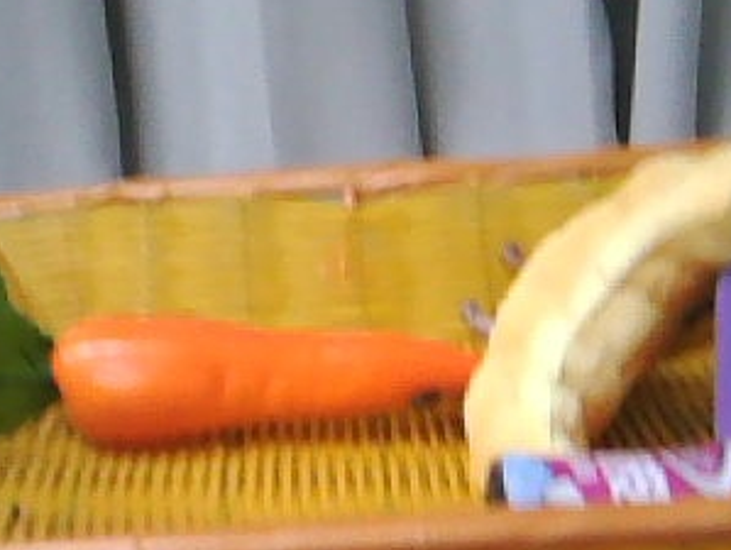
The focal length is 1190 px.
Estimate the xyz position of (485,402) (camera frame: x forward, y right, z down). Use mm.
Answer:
(338, 34, 36)

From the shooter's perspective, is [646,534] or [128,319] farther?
[128,319]

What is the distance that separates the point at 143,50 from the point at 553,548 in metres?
0.503

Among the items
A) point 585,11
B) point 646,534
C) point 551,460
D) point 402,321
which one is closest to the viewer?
point 646,534

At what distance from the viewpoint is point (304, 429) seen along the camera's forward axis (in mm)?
379

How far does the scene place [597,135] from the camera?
2.080 ft

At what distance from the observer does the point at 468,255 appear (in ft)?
1.502

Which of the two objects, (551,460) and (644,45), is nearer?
(551,460)

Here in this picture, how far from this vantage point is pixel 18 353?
0.366 m

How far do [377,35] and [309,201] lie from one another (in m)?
0.188

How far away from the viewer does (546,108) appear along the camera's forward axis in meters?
0.632

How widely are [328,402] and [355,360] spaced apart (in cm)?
1.5

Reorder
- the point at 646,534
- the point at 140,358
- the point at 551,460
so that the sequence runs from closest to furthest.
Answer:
1. the point at 646,534
2. the point at 551,460
3. the point at 140,358

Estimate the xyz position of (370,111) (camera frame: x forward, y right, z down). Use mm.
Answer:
(634, 3, -86)

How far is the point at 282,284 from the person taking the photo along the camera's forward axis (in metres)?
0.458

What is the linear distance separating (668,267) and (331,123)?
32.8 cm

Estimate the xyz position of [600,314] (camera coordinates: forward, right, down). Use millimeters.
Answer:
(338, 66, 11)

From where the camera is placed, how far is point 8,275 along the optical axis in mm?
450

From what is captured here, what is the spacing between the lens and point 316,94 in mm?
629

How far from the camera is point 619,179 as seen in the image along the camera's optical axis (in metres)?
0.457

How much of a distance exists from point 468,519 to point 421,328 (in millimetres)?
262

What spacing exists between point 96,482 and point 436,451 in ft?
0.337
